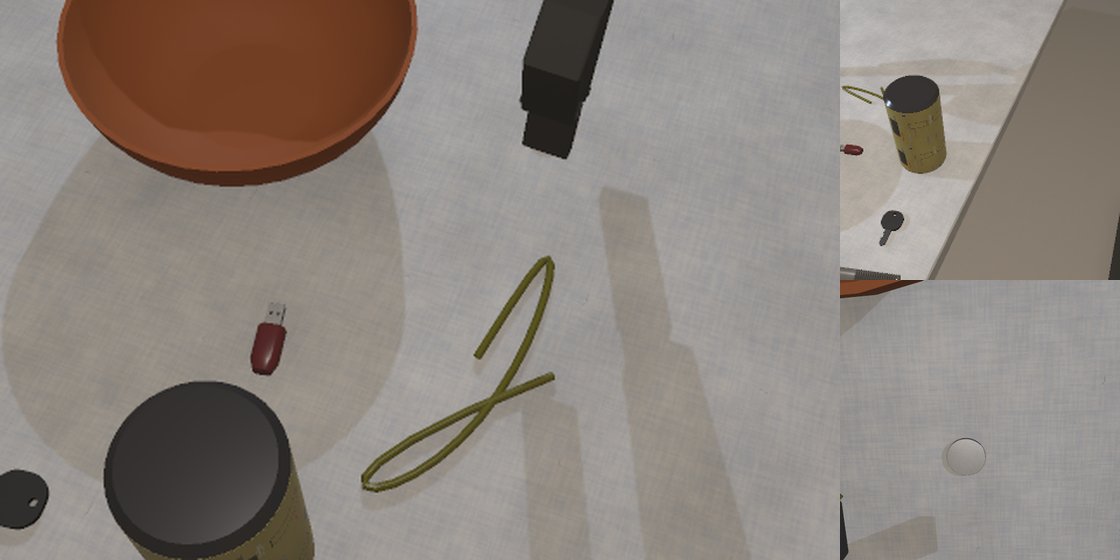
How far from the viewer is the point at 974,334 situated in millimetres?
130

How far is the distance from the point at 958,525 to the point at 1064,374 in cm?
10.7

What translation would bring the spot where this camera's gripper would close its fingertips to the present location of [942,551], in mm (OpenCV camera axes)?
(-26, 41, 64)

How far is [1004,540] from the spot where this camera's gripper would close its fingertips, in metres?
0.069

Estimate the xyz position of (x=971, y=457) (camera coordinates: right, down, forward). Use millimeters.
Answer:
(-5, 21, 142)

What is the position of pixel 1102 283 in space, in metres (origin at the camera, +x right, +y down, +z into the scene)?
(0.059, -0.066, 0.122)

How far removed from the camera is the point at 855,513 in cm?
15.6

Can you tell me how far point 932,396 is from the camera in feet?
0.453

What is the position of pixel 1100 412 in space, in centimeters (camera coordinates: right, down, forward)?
(6.5, -0.4, 13.6)

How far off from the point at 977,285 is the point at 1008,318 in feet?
0.072

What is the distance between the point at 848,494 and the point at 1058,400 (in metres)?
0.134

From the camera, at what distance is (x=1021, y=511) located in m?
0.150

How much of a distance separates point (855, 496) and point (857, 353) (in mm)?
83

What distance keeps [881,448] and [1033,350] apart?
0.100 metres

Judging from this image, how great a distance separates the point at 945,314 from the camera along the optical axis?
129 millimetres

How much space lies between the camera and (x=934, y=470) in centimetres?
14.7

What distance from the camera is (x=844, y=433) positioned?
0.475 feet

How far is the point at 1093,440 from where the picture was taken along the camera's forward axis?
139 millimetres

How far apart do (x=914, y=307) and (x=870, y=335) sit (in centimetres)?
2.7

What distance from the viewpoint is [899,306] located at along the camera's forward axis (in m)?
0.129
